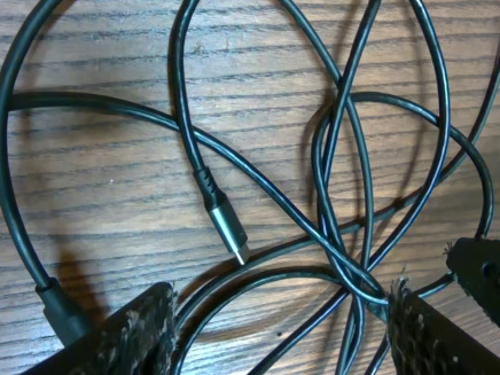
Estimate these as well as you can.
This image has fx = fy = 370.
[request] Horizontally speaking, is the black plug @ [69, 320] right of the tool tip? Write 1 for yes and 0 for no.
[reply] 0
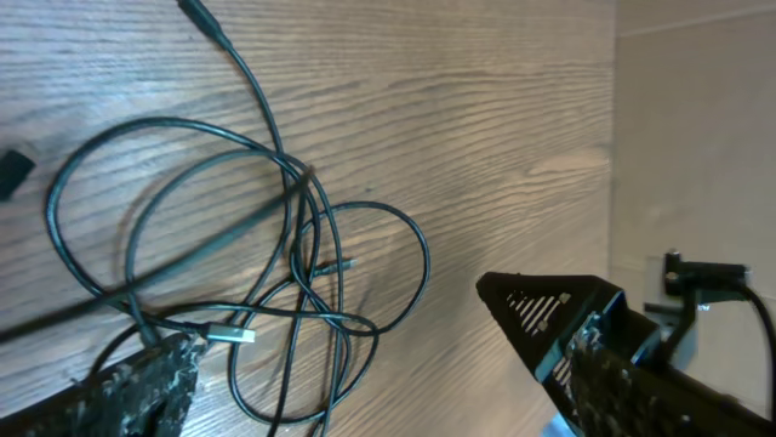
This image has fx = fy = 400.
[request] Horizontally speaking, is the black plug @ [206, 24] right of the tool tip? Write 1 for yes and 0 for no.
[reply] 0
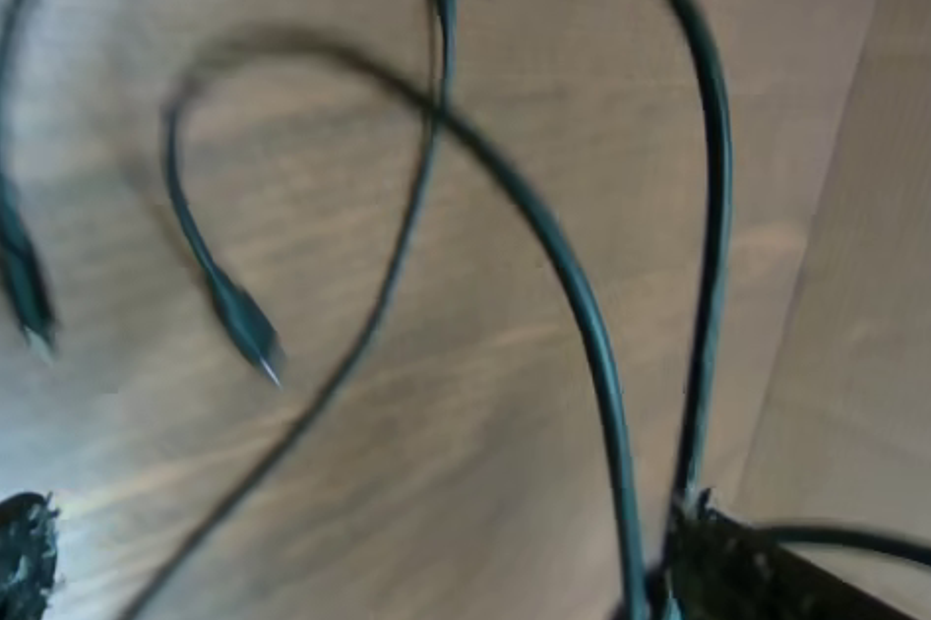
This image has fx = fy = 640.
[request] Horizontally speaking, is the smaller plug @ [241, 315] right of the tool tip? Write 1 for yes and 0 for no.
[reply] 0
